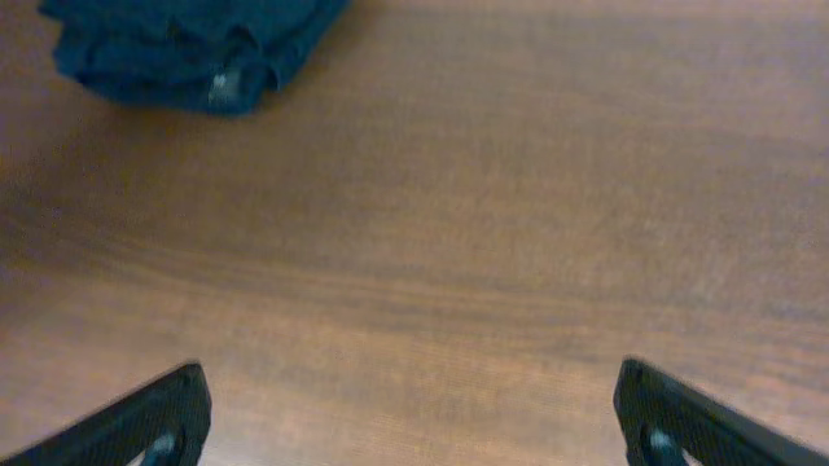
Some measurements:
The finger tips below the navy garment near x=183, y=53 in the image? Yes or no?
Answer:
yes
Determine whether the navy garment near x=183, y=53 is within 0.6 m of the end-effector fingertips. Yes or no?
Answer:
yes
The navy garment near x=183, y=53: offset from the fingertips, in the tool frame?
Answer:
0.191 m left, 0.055 m up and 0.301 m forward
